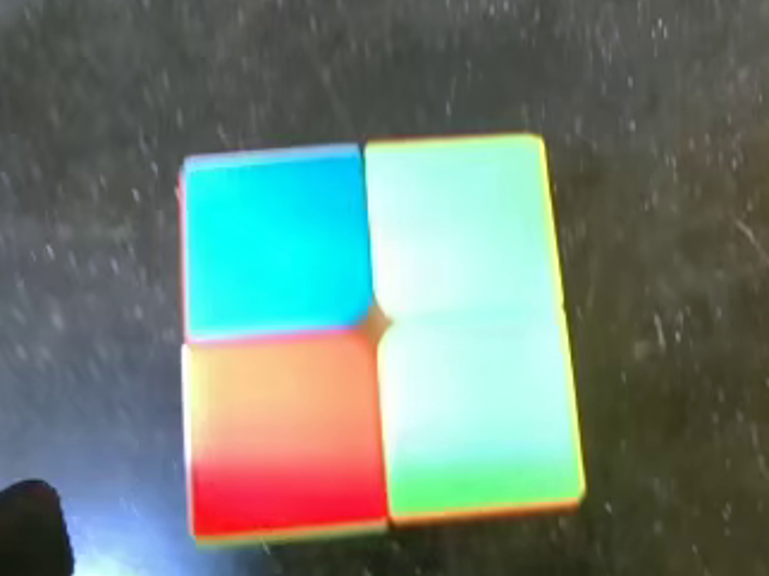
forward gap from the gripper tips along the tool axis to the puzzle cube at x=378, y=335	13 mm.
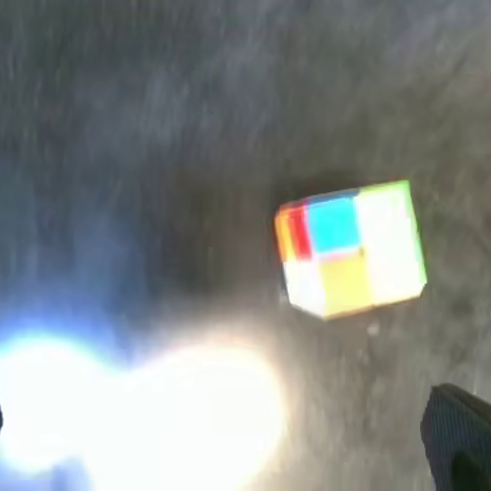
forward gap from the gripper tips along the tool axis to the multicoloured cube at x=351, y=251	107 mm.
